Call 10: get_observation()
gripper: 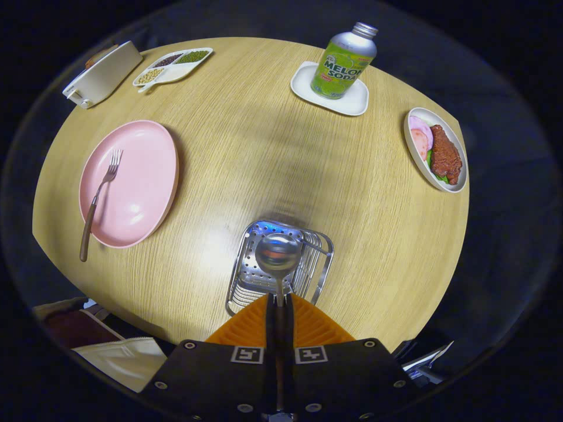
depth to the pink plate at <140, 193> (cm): 21.8
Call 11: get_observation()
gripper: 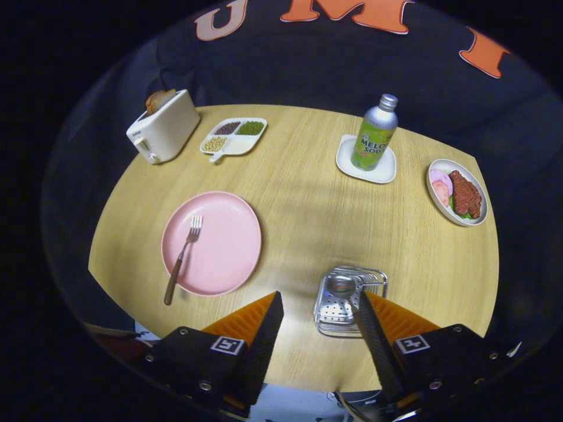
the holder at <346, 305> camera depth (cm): 24.2
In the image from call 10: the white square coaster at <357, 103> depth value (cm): 25.8
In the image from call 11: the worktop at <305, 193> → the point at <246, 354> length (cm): 32.3
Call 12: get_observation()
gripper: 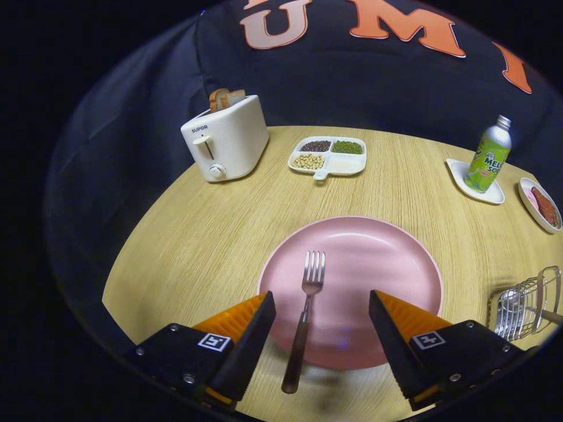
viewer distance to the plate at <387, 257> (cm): 19.7
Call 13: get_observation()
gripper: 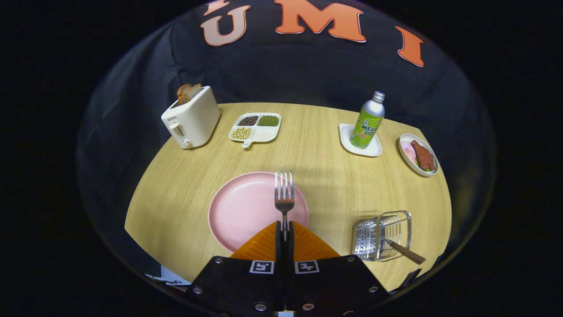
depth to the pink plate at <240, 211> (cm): 27.3
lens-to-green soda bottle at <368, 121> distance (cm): 29.1
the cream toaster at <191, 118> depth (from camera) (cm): 31.9
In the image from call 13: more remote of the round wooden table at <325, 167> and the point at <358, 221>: round wooden table at <325, 167>
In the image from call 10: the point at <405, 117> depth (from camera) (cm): 27.3
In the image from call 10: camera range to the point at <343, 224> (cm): 25.3
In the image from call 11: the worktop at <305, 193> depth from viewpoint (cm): 36.0
